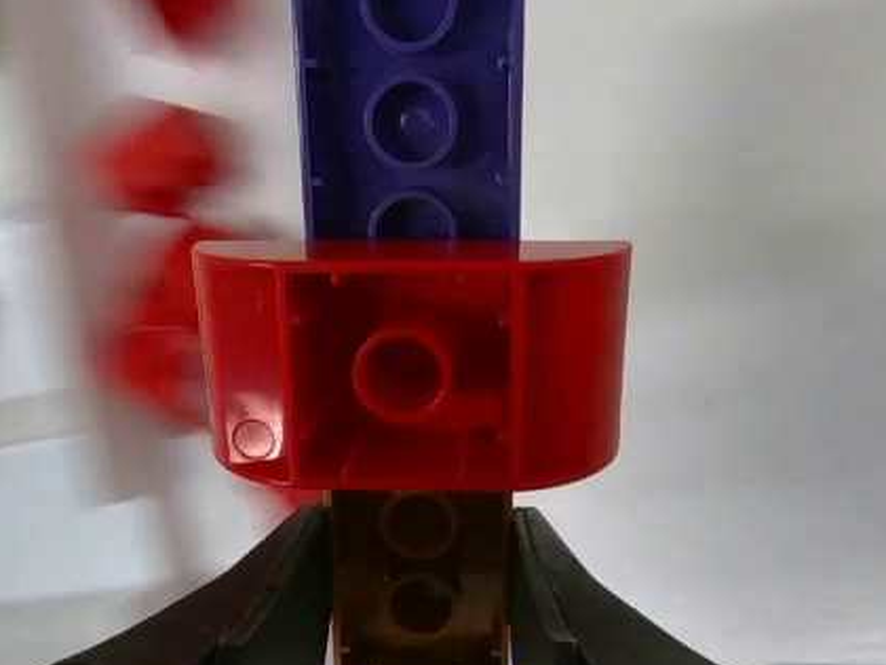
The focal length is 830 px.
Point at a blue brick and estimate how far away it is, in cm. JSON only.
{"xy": [408, 1], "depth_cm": 11.0}
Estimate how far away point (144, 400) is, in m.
0.25
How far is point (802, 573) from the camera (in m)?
0.23
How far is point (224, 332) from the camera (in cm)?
10.9
